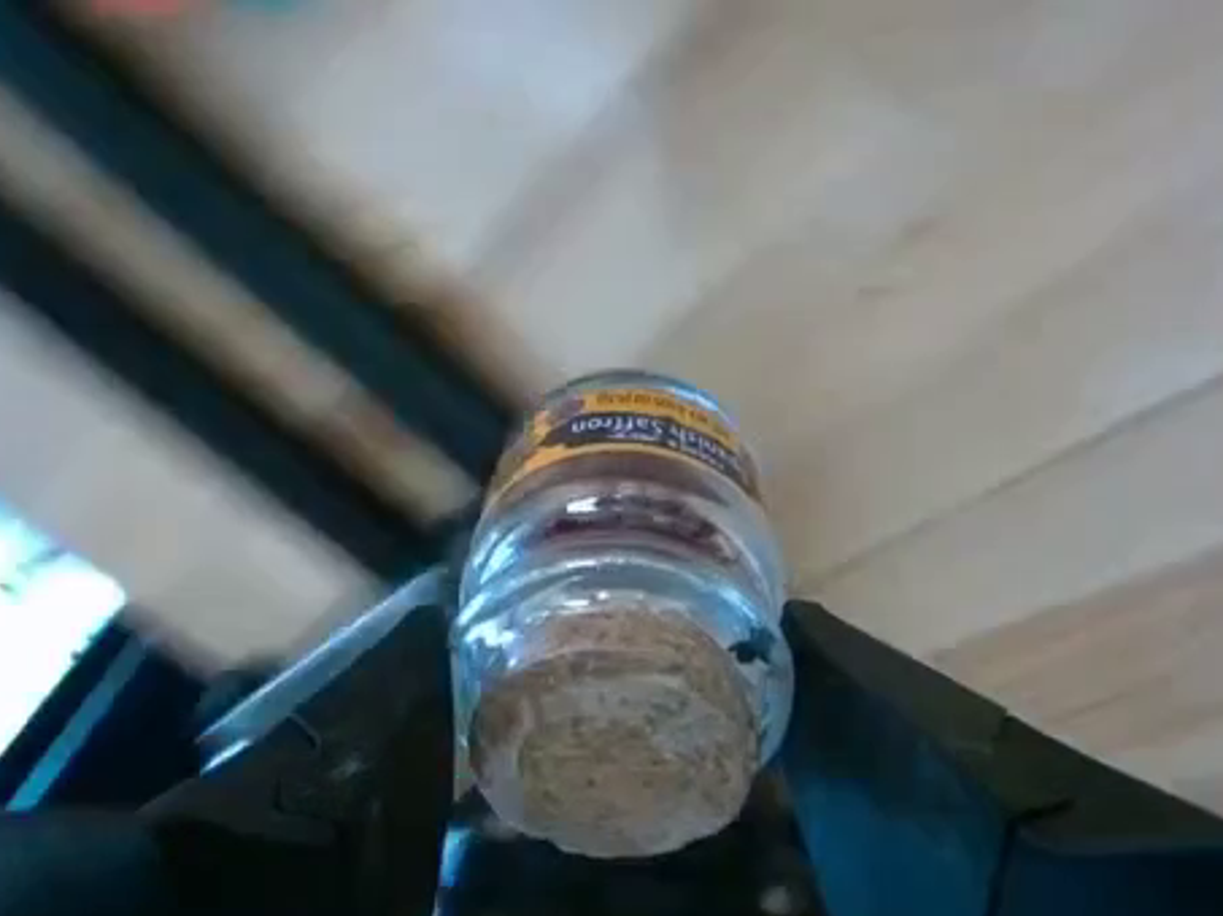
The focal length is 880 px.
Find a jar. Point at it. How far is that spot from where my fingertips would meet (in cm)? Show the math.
Where the fingertips would meet: at (611, 646), depth ≈ 11.0 cm
Jar: at (622, 663), depth ≈ 8.0 cm
Forward = object depth - fingertip depth = 8.0 - 11.0 = -3.0 cm
Right of the fingertips ≈ -0.2 cm
Down from the fingertips ≈ -0.4 cm
Total distance = √(forward² + right² + down²) = √((-3.0)² + (-0.2)² + (-0.4)²) = 3.0 cm
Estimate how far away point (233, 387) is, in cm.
25.1
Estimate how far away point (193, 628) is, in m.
0.33
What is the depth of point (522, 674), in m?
0.08
